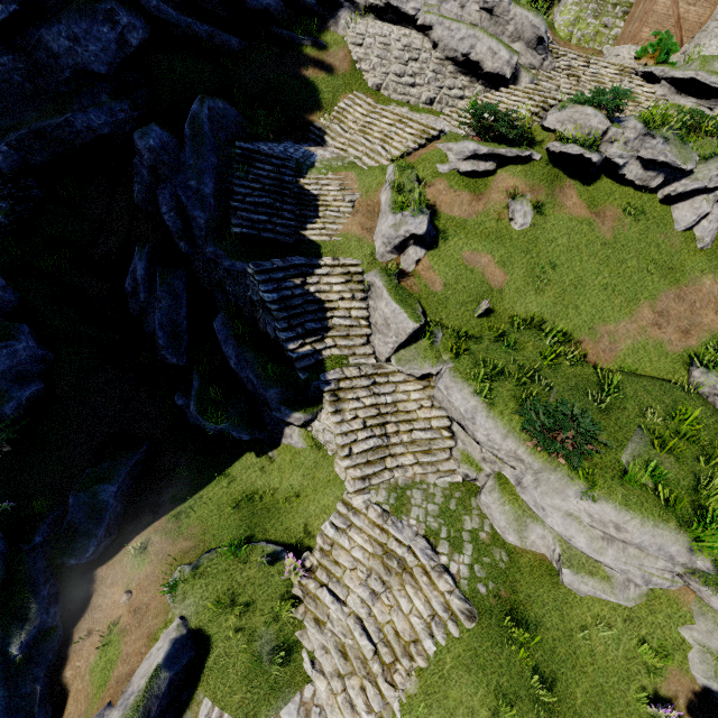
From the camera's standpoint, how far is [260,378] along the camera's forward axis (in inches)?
437

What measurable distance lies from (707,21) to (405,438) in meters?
26.2

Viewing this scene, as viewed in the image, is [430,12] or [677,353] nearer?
[677,353]

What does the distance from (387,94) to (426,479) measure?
18061 millimetres

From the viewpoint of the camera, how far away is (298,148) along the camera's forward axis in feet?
49.0

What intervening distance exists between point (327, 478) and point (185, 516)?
15.3 feet

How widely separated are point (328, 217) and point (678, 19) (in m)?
21.6

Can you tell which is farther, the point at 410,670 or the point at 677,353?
the point at 677,353

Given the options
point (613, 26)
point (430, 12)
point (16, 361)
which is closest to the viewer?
point (16, 361)

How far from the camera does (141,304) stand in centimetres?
1337

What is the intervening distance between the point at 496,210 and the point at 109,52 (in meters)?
14.7

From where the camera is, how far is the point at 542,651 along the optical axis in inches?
318

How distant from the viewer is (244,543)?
10.1m

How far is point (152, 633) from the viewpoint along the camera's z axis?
8.84m

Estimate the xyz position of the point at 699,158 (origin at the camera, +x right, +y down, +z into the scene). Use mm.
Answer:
(13182, -7753, 13898)

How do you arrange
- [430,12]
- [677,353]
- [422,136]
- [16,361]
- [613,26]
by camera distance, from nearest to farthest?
[16,361]
[677,353]
[422,136]
[430,12]
[613,26]

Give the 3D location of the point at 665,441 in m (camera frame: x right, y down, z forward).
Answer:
(7.87, 2.12, 9.21)

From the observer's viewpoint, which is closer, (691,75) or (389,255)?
(389,255)

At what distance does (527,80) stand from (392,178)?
10.1m

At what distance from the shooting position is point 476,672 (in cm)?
767

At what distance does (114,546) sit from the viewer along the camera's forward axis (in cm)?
1106

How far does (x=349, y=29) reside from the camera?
1680cm

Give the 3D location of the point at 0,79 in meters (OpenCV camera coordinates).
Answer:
(-11.94, -9.33, 11.96)
